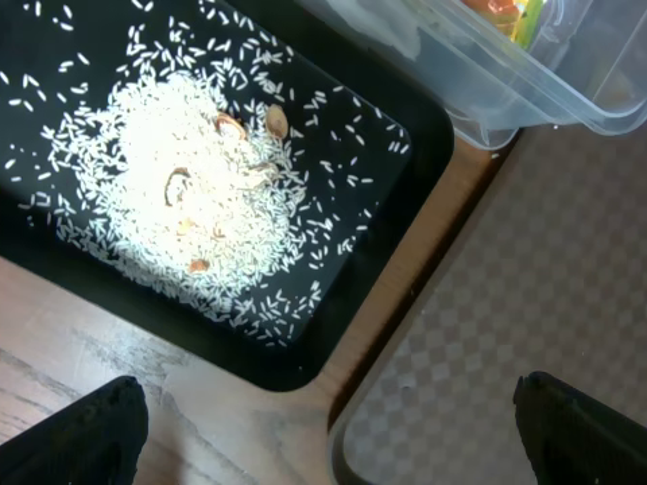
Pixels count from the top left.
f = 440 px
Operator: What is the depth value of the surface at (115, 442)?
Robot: 8.3 cm.
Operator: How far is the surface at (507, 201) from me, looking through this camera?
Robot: 29.6 cm.
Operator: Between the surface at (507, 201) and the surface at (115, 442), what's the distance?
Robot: 27.8 cm.
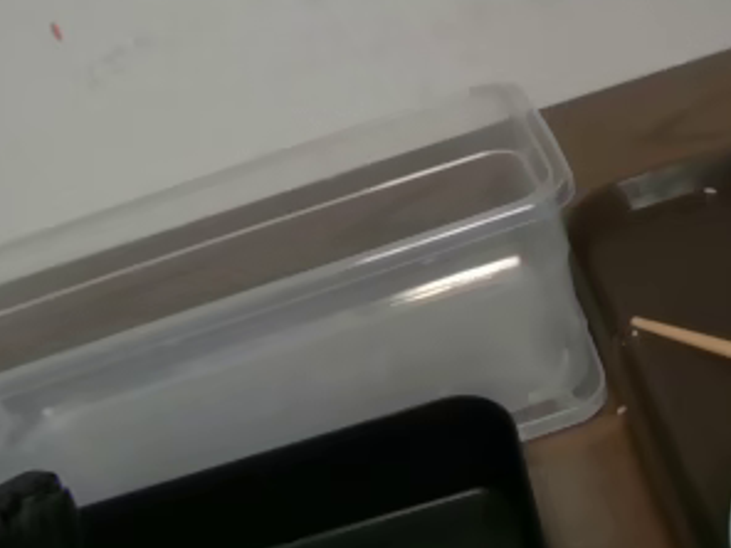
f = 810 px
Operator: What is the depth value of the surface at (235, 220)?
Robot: 43.0 cm.
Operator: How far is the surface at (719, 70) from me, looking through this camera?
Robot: 55.5 cm.
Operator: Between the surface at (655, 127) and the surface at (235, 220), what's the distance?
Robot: 28.3 cm.
